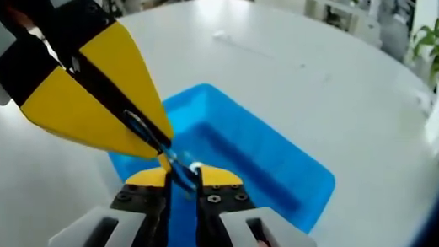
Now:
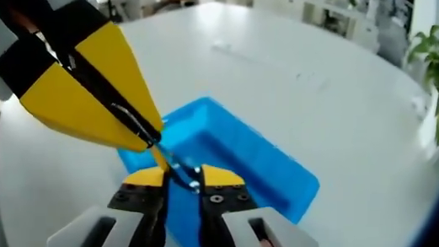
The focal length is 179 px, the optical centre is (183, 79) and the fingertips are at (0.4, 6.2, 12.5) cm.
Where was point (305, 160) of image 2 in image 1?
[315, 154]
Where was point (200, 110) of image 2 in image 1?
[199, 97]
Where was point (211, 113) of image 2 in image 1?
[212, 101]
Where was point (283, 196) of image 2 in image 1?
[292, 195]
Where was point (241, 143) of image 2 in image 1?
[245, 135]
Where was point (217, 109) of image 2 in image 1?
[219, 97]
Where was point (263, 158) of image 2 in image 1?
[269, 152]
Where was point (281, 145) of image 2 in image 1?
[287, 138]
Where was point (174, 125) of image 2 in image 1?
[170, 113]
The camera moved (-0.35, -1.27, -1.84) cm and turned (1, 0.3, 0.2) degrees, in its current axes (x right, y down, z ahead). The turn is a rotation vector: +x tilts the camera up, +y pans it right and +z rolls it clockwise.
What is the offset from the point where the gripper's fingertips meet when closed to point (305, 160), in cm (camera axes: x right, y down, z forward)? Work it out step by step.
In image 1: (315, 154)
Lens distortion: significant, but it mostly cancels in the depth
Corrected for the turn = (315, 154) rotated by (-1, -0.3, -0.2) degrees = (315, 157)
Parallax in x = 315 - 305 = 10 px
Pixels from centre = 315 - 183 = 132 px
Depth = (focal length * move right - pixels from centre * move ahead) / parallax = (179 * (-0.35) - 132 * (-1.84)) / 10 = (-62.65 - (-242.88)) / 10 = 180.23 / 10 = 18.0 cm
Right of the camera ~ 16.3 cm
Down from the camera ~ 10.9 cm
From the fingertips = (right, down, depth) - fingertips = (16.3, 10.9, 18.0) - (0.4, 6.2, 12.5) = (15.9, 4.7, 5.5) cm
Between the fingers? no
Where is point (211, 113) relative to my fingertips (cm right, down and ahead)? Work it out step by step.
In image 1: (212, 101)
Lens distortion: small
Corrected for the turn = (212, 101) rotated by (-1, -0.3, -0.2) degrees = (211, 104)
Parallax in y = 104 - 113 = -9 px, too small to triangulate
Depth ~ 21.2 cm
Right of the camera ~ 3.5 cm
Down from the camera ~ 4.1 cm
From the fingertips = (right, down, depth) - fingertips = (3.5, 4.1, 21.2) - (0.4, 6.2, 12.5) = (3.1, -2.1, 8.7) cm
Between the fingers? no
